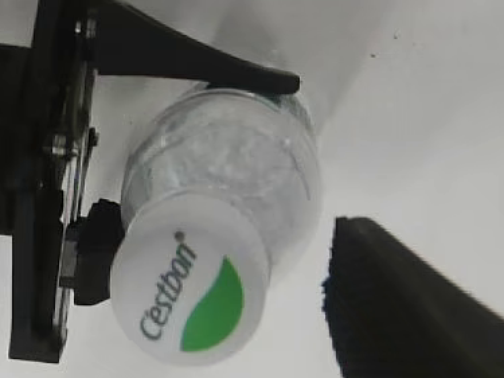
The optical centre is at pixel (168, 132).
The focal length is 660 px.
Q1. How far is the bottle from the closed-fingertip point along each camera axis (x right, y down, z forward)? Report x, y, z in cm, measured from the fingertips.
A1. (1.2, -1.2, 1.0)

